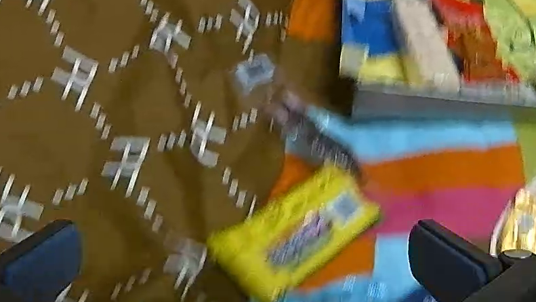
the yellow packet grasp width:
0.053 metres
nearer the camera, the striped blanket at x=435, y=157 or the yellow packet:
the yellow packet
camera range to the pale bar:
0.403 metres
